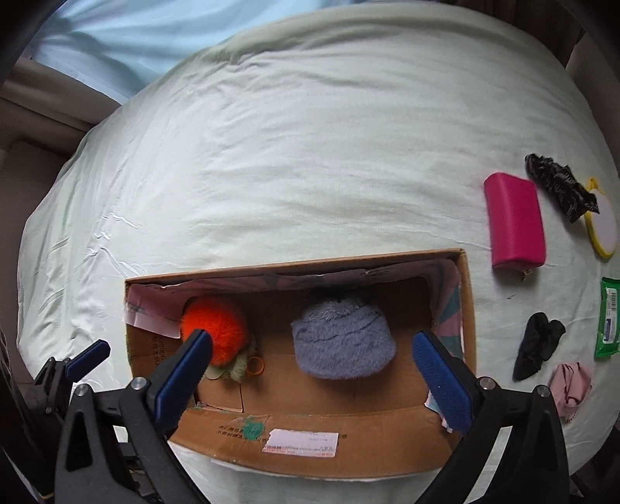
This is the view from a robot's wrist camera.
(1) camera to the grey fluffy plush near column 343, row 343 distance pls
Solution: 6.3 in
(2) Which is closer to where the photo was taken from, the open cardboard box near column 469, row 310 or the point at column 200, row 214?
Solution: the open cardboard box near column 469, row 310
(3) From the camera, how far is the bed sheet near column 310, row 155?
Solution: 10.4 in
(4) Which one is more in the foreground, the point at column 392, row 299 or the point at column 331, row 320?
Solution: the point at column 331, row 320
(5) What's the camera depth reading for the point at column 419, row 243?
Solution: 8.7 in
(6) If I'm looking through this camera, how far away is the point at column 477, row 291?
Solution: 7.7 in
(7) Determine whether the point at column 107, row 218 is positioned farther from the camera than the point at column 207, row 127. Return a boolean.
Solution: true
(8) Give me the direct distance from the point at column 477, row 291 to the open cardboard box near column 469, row 310.
Solution: 4.1 in
